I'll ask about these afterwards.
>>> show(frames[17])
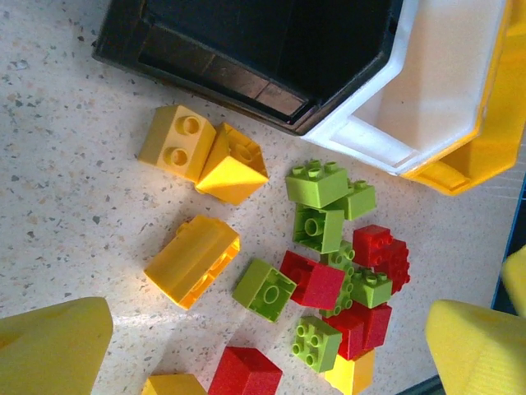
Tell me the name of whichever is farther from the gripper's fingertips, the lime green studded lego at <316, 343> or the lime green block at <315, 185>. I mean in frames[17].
The lime green studded lego.
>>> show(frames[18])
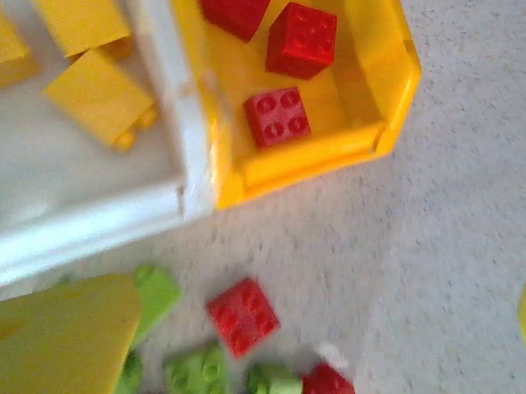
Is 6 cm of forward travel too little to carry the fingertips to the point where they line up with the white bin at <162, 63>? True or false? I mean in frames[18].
True.
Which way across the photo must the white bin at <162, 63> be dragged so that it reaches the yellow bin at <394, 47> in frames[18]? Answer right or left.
Right.
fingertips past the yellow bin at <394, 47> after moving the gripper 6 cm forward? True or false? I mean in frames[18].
False.
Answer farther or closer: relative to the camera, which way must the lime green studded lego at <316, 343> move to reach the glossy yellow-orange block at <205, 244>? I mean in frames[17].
Closer.
